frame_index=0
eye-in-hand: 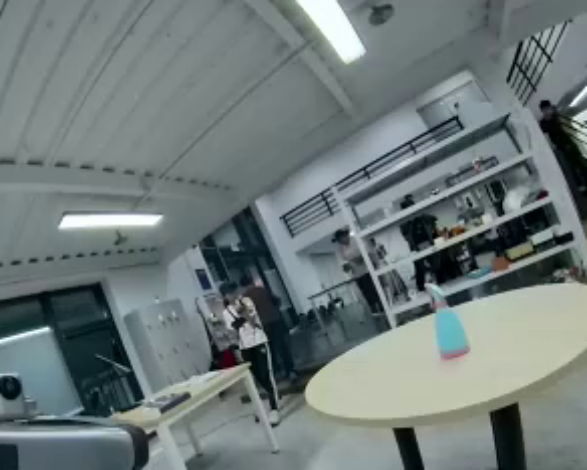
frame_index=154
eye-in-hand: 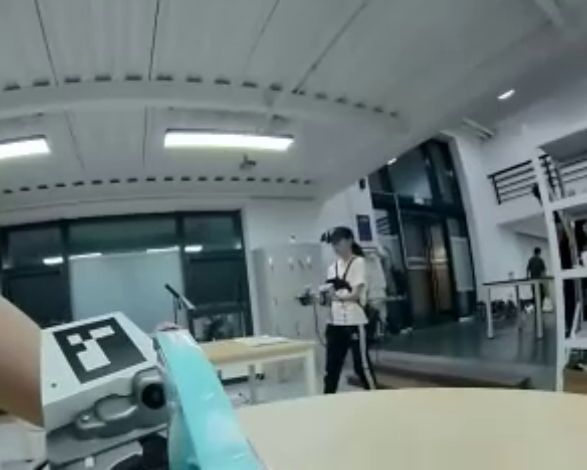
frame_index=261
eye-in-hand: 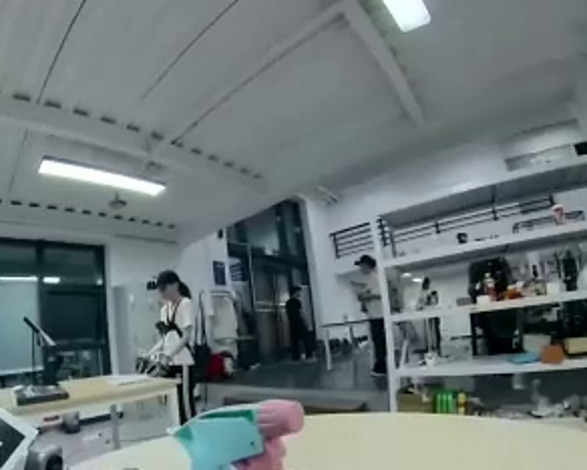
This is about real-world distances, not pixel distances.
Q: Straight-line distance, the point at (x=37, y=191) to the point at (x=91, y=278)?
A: It comes to 1.49 metres.
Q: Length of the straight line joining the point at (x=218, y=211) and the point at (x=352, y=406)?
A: They're about 2.99 metres apart.
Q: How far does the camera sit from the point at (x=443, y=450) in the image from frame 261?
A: I'd estimate 0.45 metres.
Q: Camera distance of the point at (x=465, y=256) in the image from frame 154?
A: That's 6.29 metres.
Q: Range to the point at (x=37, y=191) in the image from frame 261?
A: That's 2.73 metres.
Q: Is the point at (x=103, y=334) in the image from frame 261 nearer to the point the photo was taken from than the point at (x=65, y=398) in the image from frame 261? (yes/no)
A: No.
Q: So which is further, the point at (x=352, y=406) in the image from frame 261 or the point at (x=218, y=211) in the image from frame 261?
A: It's the point at (x=218, y=211) in the image from frame 261.
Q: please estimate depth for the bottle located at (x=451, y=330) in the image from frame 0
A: I'd say 0.78 metres.
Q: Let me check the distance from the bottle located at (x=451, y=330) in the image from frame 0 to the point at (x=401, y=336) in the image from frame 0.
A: Just about 0.51 metres.
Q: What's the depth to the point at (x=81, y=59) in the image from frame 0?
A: Depth: 1.52 metres.
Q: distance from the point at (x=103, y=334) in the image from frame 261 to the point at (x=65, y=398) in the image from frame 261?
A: ~3.08 metres
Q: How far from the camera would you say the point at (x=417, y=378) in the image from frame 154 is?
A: Approximately 3.00 metres.
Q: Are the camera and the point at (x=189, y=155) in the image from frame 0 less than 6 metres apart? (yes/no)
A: Yes.
